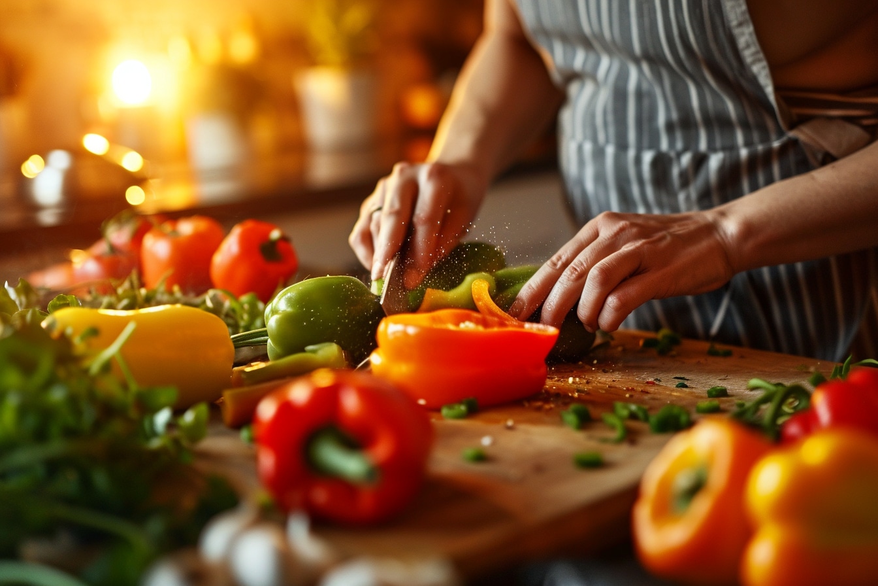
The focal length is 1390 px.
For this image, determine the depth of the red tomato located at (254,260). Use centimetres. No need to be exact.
95
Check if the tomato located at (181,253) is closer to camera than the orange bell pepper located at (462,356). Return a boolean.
False
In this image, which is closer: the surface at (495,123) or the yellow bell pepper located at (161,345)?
yellow bell pepper located at (161,345)
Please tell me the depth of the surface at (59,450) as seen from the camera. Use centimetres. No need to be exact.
60
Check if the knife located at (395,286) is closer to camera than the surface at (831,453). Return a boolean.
False
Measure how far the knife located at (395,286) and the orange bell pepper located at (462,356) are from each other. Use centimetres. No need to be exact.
8
